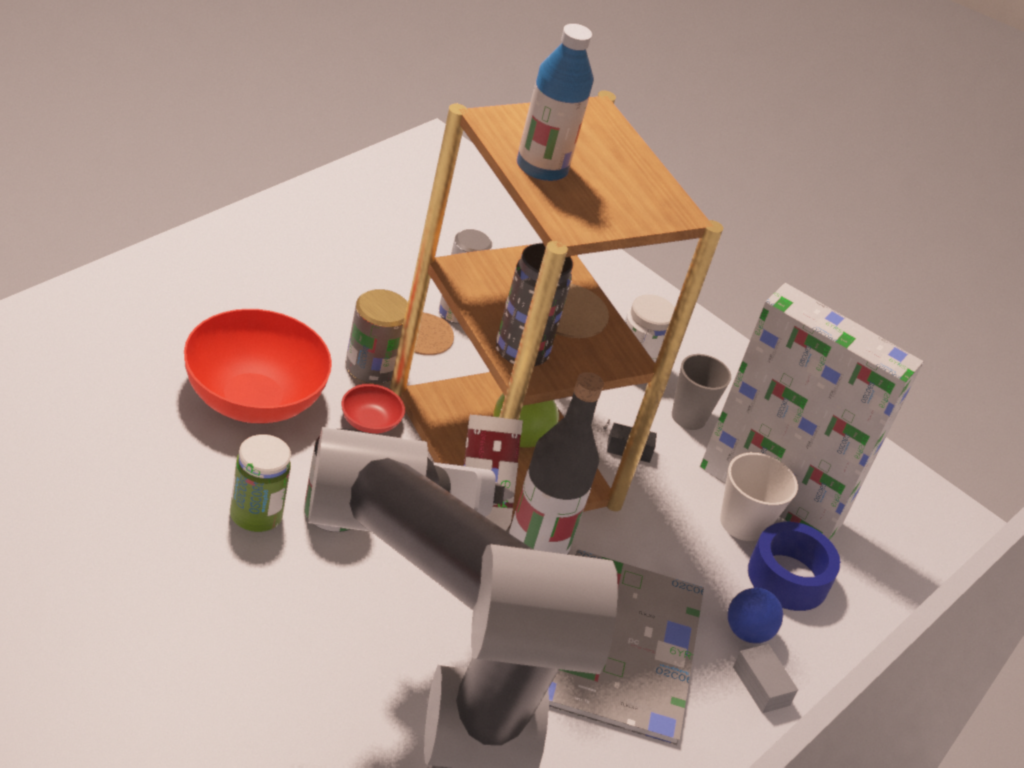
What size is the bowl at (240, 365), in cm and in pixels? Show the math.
Actual size: about 18.4 cm
Opposite edges: (185, 365), (331, 365)
Apparent size = 331 - 185 = 146 px
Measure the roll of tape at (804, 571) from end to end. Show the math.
Actual size: about 10.3 cm
Opposite edges: (755, 546), (831, 585)
Apparent size = sqrt((831 - 755)^2 + (585 - 546)^2) = 85 px
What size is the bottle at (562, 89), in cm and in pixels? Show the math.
Actual size: about 17.7 cm
Opposite edges: (540, 179), (578, 25)
Apparent size = sqrt((578 - 540)^2 + (179 - 25)^2) = 159 px
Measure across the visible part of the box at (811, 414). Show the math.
Actual size: about 20.1 cm
Opposite edges: (735, 376), (879, 448)
Apparent size = sqrt((879 - 735)^2 + (448 - 376)^2) = 161 px
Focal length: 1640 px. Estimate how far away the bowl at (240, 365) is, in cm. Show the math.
Distance from the camera = focal length * actual size / apparent size = 1640 * 18.4 / 146 = 206.7 cm
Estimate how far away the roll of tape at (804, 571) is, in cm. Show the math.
Distance from the camera = focal length * actual size / apparent size = 1640 * 10.3 / 85 = 198.7 cm
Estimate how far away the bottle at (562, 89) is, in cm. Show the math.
Distance from the camera = focal length * actual size / apparent size = 1640 * 17.7 / 159 = 182.6 cm
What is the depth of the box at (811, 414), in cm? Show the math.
Distance from the camera = focal length * actual size / apparent size = 1640 * 20.1 / 161 = 204.7 cm
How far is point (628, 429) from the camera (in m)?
2.17
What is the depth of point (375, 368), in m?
2.16
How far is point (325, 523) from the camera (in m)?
1.60
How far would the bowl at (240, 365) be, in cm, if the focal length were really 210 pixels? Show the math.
Distance from the camera = focal length * actual size / apparent size = 210 * 18.4 / 146 = 26.5 cm
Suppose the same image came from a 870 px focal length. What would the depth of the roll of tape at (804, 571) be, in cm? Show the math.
Distance from the camera = focal length * actual size / apparent size = 870 * 10.3 / 85 = 105.4 cm
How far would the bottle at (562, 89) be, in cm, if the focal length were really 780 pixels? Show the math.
Distance from the camera = focal length * actual size / apparent size = 780 * 17.7 / 159 = 86.8 cm
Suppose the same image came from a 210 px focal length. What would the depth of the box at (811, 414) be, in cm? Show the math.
Distance from the camera = focal length * actual size / apparent size = 210 * 20.1 / 161 = 26.2 cm
